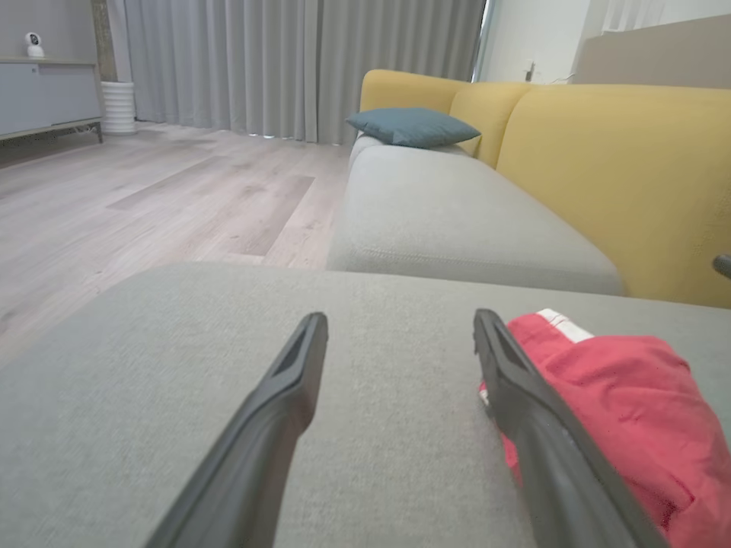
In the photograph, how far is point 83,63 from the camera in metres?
2.350

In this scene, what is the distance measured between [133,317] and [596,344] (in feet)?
1.284

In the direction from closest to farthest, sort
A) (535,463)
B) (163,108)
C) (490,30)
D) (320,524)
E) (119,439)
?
(535,463) → (320,524) → (119,439) → (490,30) → (163,108)

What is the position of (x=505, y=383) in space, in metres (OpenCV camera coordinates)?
(0.030, 0.023, 0.076)

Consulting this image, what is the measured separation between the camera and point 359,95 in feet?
11.404

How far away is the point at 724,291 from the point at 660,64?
91.1 centimetres

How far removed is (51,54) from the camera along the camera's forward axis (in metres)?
2.548

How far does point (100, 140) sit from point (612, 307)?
10.362ft

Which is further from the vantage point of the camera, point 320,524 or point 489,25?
point 489,25

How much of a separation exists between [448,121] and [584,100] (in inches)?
32.19

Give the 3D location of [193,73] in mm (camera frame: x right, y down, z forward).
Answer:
(-1506, -1768, 3437)

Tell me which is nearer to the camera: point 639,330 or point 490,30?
point 639,330

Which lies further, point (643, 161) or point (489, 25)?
point (489, 25)

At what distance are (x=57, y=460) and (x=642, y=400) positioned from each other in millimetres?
356

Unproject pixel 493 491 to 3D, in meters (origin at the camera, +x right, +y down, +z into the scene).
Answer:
(0.077, 0.132, 0.212)

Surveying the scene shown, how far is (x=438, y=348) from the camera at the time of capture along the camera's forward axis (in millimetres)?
329

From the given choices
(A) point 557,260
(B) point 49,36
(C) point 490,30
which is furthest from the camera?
(C) point 490,30

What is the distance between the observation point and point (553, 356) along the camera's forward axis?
23.7 centimetres

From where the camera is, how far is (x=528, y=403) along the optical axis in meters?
0.071

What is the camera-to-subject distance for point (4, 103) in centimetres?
187.6

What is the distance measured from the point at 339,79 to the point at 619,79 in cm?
264.9

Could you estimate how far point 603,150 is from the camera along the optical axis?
0.843 metres

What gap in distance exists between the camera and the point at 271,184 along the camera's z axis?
2.161 metres
